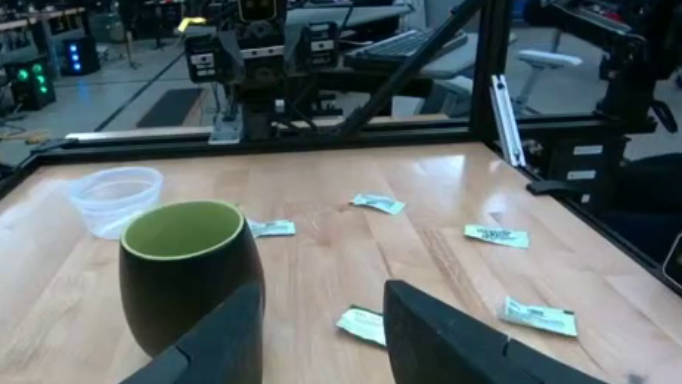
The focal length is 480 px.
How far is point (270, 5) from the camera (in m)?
0.562
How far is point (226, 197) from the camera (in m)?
0.628
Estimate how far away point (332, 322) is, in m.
0.393
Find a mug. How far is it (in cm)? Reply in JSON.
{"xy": [191, 260], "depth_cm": 29.8}
